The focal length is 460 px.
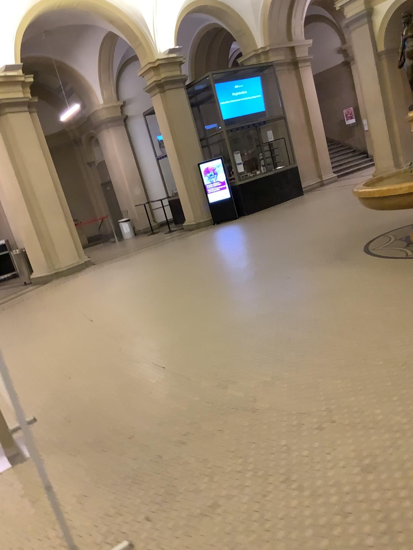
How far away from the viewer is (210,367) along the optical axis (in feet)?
11.6

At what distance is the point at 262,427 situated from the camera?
8.38ft

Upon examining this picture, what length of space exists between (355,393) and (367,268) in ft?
8.29

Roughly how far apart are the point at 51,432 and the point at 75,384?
726mm

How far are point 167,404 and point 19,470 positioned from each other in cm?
99

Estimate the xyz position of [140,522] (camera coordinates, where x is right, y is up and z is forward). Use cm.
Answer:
(-30, -115, 208)

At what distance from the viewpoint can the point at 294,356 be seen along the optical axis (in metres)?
3.34

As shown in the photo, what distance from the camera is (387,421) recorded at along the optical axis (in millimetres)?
2316

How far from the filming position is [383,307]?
12.4 feet

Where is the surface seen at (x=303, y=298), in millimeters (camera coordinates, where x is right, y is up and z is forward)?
(973, -295, 4543)

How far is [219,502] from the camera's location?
81.3 inches

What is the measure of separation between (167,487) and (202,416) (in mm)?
620

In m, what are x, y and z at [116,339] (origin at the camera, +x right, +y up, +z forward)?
(-0.94, -0.74, 4.80)

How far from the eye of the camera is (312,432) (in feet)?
7.85

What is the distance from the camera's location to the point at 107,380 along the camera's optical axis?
12.5 feet

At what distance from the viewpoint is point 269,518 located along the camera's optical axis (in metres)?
1.90

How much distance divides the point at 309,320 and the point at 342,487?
82.2 inches
